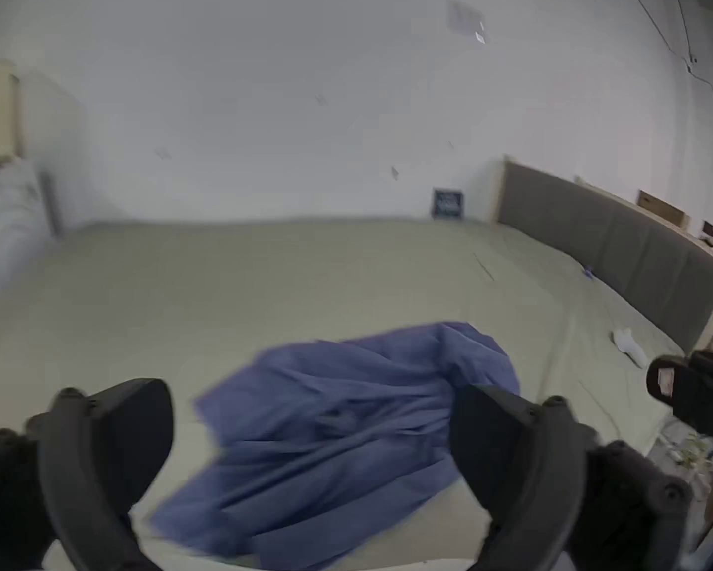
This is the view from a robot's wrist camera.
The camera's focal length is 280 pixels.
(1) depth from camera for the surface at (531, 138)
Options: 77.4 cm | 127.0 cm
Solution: 127.0 cm
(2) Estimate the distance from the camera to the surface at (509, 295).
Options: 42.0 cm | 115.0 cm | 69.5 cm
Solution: 69.5 cm
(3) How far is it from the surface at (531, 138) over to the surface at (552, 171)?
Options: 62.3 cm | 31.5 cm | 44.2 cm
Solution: 31.5 cm
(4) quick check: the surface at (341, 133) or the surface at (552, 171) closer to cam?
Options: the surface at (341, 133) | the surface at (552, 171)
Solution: the surface at (341, 133)
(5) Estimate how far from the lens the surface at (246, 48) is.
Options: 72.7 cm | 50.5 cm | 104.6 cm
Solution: 72.7 cm
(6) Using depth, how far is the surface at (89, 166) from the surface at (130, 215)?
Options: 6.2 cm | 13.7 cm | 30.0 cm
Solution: 30.0 cm
